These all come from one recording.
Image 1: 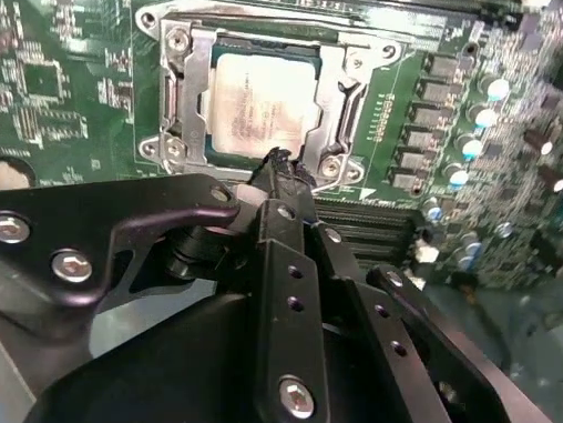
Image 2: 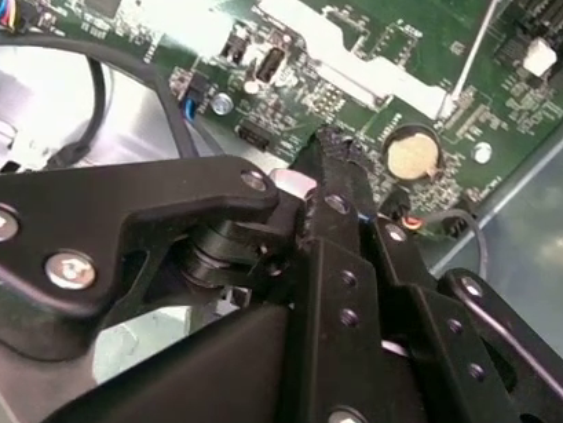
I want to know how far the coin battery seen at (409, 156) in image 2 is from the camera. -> 205 mm
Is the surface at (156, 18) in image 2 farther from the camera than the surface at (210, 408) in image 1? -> yes
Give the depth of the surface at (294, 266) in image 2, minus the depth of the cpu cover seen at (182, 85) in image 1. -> -73 mm
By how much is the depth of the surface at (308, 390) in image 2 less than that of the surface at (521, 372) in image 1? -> 141 mm
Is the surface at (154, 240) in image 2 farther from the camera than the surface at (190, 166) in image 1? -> no
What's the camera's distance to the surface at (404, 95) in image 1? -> 184 mm
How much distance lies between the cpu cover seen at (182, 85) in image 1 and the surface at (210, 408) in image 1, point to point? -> 138 mm
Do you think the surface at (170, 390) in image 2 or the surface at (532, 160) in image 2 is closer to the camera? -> the surface at (170, 390) in image 2
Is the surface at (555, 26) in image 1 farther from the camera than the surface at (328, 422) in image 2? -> yes
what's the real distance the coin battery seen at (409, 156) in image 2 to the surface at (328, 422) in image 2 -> 155 mm
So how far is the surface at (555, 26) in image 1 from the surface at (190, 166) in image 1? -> 154 mm
